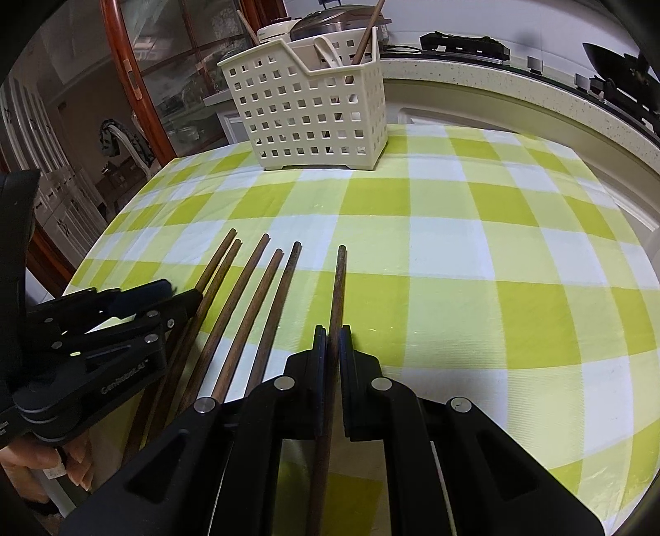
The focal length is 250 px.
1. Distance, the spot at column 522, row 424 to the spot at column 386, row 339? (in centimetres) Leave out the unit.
8.9
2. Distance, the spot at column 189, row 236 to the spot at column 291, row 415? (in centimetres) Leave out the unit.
22.8
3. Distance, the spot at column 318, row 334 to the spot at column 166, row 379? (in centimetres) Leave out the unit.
11.0
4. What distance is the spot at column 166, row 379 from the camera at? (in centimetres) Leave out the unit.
13.0
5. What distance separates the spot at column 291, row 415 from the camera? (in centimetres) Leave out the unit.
6.9
